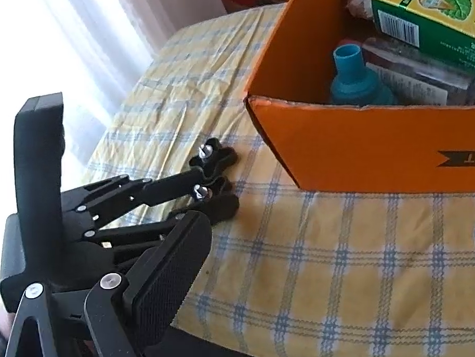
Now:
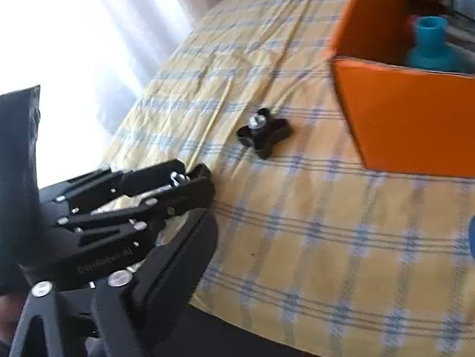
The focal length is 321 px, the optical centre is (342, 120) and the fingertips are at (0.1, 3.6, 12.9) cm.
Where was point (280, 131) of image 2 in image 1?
[226, 159]
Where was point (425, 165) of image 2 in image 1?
[352, 185]
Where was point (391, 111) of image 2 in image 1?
[305, 140]
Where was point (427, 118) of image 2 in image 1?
[339, 145]
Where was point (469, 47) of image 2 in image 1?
[393, 67]
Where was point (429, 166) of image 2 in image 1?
[355, 185]
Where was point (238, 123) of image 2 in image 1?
[191, 153]
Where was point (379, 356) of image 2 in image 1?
out of view
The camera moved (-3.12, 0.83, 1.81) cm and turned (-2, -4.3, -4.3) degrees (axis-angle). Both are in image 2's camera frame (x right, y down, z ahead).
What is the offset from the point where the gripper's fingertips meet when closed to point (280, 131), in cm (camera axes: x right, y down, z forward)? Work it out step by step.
Match in image 1: (226, 159)
Lens distortion: too large to triangulate
Depth by eye ≈ 24.0 cm
Right of the camera = (x - centre x) × depth / focal length = (280 - 342) × 24.0 / 321 = -4.6 cm
Down from the camera = (y - centre y) × depth / focal length = (131 - 120) × 24.0 / 321 = 0.8 cm
Offset = (right, down, depth) - fingertips = (-4.6, 0.8, 24.0) - (0.1, 3.6, 12.9) = (-4.7, -2.8, 11.1) cm
Between the fingers? no
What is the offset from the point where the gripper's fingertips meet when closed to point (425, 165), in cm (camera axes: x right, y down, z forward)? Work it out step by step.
Match in image 1: (352, 185)
Lens distortion: small
Without the rotation = (352, 185) rotated by (2, 4.3, 4.3) degrees = (372, 175)
Shift in x = 372 - 425 = -53 px
Pixels from centre = 372 - 342 = 30 px
Depth = (focal length × move right - pixels from centre × move ahead) / shift = (321 × (-3.12) - 30 × 1.81) / (-53) = (-1001.52 - 54.3) / (-53) = -1055.82 / (-53) = 19.9 cm
Right of the camera ≈ 5.3 cm
Down from the camera ≈ 2.9 cm
Offset = (right, down, depth) - fingertips = (5.3, 2.9, 19.9) - (0.1, 3.6, 12.9) = (5.2, -0.7, 7.0) cm
Between the fingers? no
